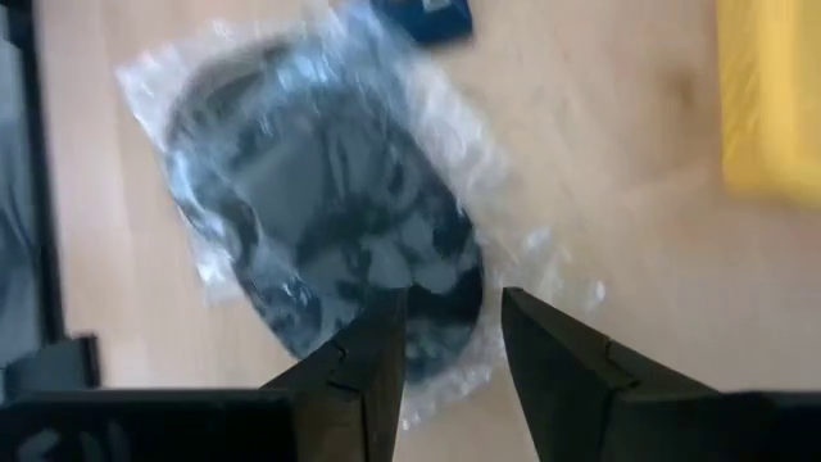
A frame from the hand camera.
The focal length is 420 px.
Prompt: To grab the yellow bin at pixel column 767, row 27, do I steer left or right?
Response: right

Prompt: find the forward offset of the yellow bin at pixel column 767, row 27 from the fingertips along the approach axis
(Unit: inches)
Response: 0.3

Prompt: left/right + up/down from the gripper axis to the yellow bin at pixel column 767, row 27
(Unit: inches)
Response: 2.8 to the right, 2.6 up

